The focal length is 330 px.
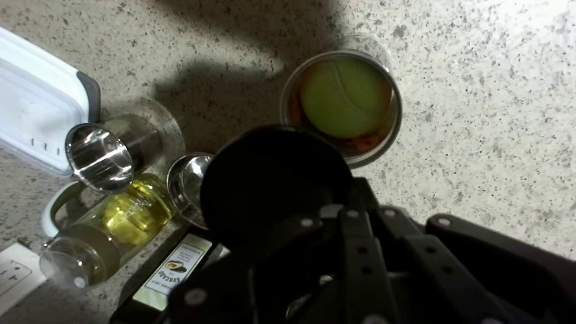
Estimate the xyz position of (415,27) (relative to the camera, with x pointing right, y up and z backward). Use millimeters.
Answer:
(138, 149, -365)

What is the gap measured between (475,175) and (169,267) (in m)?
0.415

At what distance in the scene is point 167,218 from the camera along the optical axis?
0.518 metres

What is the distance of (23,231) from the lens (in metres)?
0.460

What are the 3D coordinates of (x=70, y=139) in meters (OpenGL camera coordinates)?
(-0.294, 0.031, -0.442)

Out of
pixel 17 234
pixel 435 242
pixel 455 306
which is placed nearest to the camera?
pixel 455 306

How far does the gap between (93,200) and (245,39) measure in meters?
0.354

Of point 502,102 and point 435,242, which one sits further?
point 502,102

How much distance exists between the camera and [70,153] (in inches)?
17.64

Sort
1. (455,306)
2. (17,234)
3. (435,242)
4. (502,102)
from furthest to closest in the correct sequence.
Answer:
(17,234) → (502,102) → (435,242) → (455,306)

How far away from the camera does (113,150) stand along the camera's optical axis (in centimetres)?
47.7

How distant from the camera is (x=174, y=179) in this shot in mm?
502

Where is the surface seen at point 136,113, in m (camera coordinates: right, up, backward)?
(-0.233, 0.074, -0.498)

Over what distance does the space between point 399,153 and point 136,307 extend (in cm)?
36.9

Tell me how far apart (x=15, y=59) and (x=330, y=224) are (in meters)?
0.592

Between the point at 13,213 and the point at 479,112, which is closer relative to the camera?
the point at 479,112

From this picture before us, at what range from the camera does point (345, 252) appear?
0.318ft

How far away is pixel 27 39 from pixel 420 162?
593 mm

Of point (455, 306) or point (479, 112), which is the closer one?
point (455, 306)

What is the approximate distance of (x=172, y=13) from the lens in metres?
0.425

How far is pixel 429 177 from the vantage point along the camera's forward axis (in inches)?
16.78

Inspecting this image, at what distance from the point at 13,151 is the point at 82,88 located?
0.643 ft

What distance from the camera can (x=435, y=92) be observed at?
1.263ft
